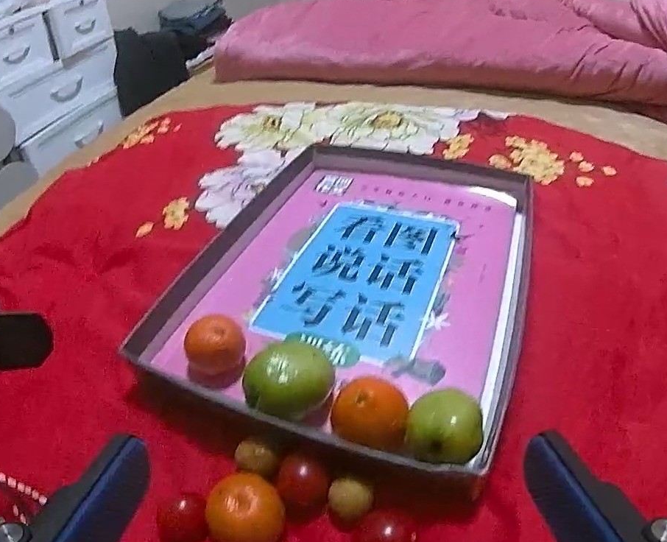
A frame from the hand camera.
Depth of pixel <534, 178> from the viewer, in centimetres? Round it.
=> I'd say 43 centimetres.
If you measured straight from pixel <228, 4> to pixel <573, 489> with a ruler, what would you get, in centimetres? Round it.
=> 315 centimetres
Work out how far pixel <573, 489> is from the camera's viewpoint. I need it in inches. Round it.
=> 3 inches or so.
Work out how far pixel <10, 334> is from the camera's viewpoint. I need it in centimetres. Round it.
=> Somewhere near 12 centimetres.
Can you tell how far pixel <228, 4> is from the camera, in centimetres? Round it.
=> Approximately 255 centimetres.
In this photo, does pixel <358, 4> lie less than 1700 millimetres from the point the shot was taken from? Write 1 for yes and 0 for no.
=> 1
